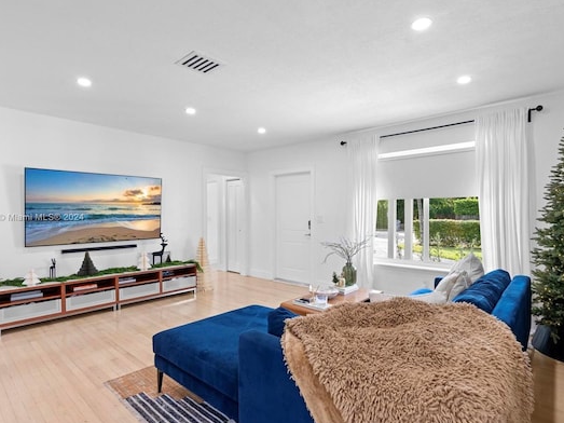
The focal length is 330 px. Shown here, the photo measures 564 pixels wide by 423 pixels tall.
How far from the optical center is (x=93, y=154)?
4642 mm

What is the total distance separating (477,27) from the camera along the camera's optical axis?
222cm

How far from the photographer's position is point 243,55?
104 inches

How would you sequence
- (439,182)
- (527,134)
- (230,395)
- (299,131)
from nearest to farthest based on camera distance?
1. (230,395)
2. (527,134)
3. (439,182)
4. (299,131)

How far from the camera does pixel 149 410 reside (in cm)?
209

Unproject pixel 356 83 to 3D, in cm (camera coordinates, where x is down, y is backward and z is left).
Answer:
(-123, -319, -72)

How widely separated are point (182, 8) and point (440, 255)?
158 inches

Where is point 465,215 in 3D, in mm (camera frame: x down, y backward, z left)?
(49, -4117, -2336)

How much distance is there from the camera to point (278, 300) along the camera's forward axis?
478cm

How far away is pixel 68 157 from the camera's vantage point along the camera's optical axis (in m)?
4.42

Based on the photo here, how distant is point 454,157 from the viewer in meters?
4.07

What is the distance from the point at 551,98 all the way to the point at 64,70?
475 cm

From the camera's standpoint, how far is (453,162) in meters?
4.07

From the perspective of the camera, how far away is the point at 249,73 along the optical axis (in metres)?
2.98

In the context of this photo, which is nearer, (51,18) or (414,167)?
(51,18)

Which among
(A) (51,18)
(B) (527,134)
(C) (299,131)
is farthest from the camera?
(C) (299,131)

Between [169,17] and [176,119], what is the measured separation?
233cm

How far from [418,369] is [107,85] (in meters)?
3.53

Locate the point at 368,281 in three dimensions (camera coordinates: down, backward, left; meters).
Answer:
(1.02, -4.76, -1.27)

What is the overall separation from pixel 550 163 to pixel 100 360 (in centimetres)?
477

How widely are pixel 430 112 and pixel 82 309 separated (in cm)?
488

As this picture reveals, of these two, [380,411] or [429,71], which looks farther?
[429,71]
